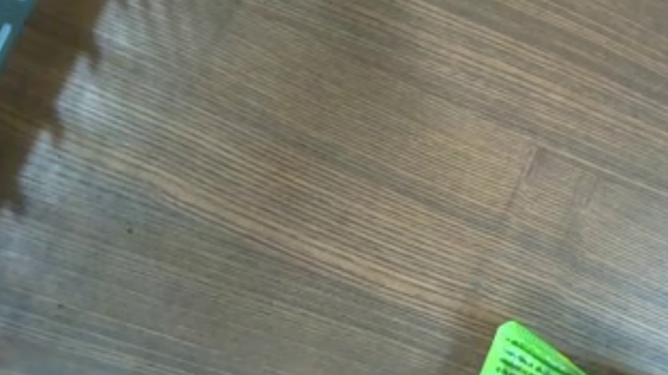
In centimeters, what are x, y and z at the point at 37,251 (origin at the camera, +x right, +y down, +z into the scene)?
(-13.3, 2.9, 32.8)

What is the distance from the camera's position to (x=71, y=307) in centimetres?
33.0

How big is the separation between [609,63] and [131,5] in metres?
0.236

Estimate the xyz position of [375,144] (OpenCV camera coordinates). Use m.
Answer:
(0.021, -0.021, 0.340)

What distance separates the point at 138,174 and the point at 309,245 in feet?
0.280

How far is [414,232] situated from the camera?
343 mm

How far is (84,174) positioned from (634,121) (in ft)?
0.897

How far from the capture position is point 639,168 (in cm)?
35.3

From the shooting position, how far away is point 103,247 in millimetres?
331

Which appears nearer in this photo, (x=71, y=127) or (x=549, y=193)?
(x=71, y=127)

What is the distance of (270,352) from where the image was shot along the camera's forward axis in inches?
13.36

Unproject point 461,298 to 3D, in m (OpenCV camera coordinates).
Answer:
(0.065, 0.056, 0.347)

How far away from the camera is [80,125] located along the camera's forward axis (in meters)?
0.327

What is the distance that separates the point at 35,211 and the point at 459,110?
0.666 feet

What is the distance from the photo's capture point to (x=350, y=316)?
1.122 feet

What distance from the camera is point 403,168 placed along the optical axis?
13.44 inches

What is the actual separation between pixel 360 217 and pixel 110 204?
116mm

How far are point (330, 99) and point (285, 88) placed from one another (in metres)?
0.022

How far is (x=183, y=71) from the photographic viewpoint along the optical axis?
0.330m
